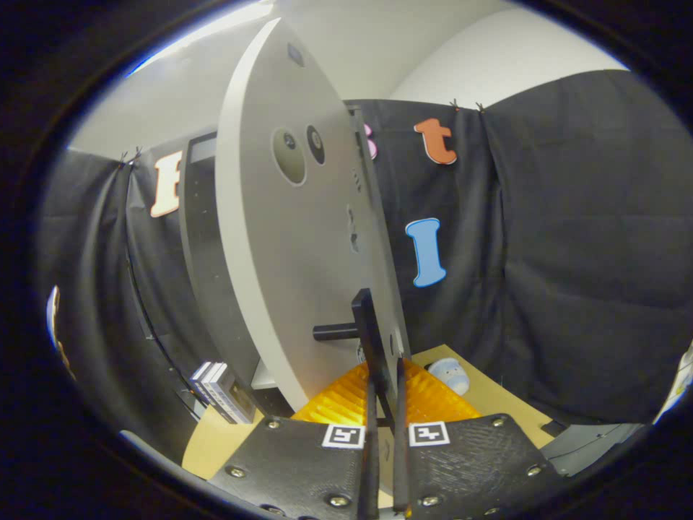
(1) Is the camera closer to the spot at (548, 352) than to the spot at (235, 420)? True or false?
Solution: False.
(2) camera to the spot at (493, 362) distance pls
Solution: Approximately 104.5cm.
(3) hey which is further back, the spot at (255, 328) or the spot at (458, 214)
Solution: The spot at (458, 214).
(4) What's the distance to the spot at (579, 185) from the camera position?
Solution: Approximately 47.7cm.
